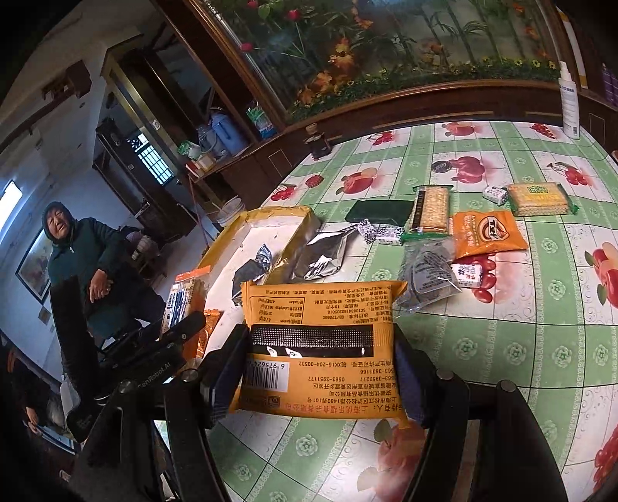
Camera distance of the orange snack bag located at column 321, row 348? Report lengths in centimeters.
Somewhere near 10.4 centimeters.
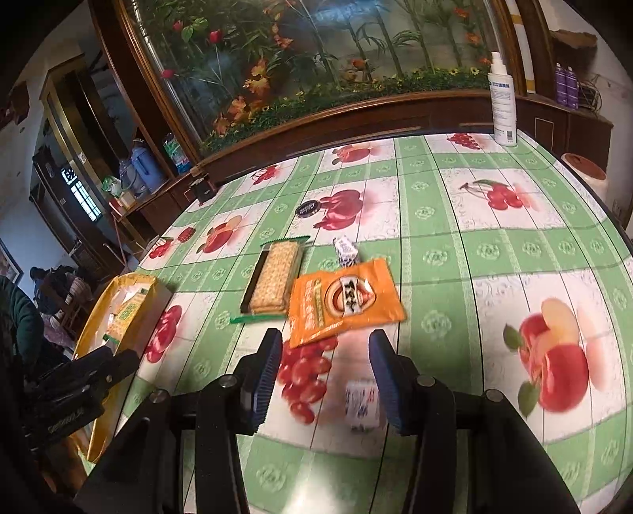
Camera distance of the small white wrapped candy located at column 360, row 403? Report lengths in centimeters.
Somewhere near 14.1 centimeters.
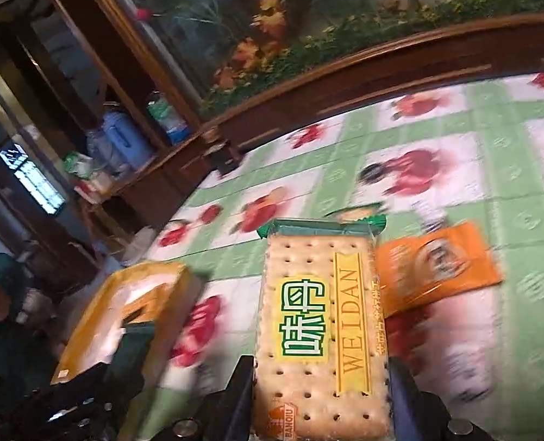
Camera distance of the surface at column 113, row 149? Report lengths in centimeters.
Somewhere near 167.3 centimeters.
